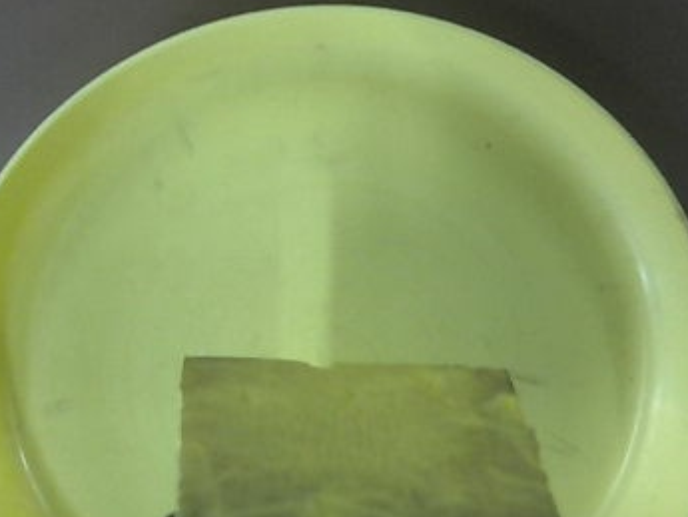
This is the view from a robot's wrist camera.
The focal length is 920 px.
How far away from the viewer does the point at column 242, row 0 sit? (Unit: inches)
8.4 inches

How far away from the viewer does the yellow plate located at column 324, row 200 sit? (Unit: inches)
8.8 inches

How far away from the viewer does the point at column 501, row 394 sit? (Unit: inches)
6.7 inches

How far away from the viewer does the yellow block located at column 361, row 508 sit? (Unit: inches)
5.3 inches

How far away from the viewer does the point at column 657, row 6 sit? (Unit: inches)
8.6 inches

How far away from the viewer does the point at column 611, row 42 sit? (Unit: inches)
8.7 inches

